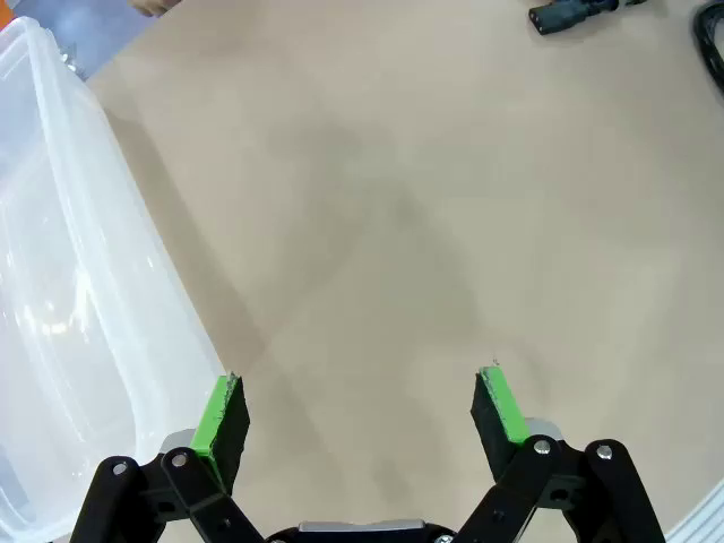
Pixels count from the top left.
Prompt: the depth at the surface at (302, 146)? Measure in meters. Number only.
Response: 0.260

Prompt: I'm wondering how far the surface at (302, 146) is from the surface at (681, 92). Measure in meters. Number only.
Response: 0.304

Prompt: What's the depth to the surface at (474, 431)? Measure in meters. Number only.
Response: 0.230

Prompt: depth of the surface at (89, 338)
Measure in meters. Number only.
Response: 0.259

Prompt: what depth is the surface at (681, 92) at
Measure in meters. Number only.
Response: 0.232

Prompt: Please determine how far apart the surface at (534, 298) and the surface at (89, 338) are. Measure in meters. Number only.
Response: 0.311

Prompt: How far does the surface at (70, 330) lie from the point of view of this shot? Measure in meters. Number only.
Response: 0.262

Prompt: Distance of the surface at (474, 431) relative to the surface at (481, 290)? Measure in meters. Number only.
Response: 0.086

